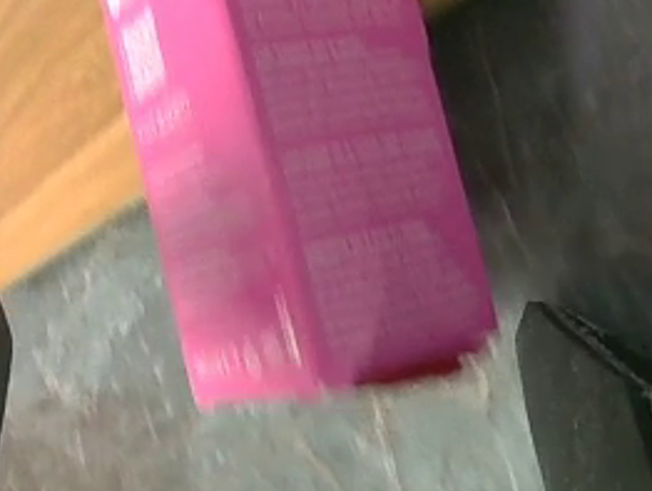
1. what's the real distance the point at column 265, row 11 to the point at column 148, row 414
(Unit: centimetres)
My estimate is 17.9 cm.
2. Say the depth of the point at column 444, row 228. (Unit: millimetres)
Depth: 135 mm.
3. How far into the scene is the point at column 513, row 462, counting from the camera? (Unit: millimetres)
166 mm from the camera.
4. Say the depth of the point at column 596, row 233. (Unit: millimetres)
Around 144 mm.
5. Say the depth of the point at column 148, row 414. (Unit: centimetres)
Its depth is about 28.1 cm.
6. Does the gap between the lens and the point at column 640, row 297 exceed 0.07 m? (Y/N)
Y
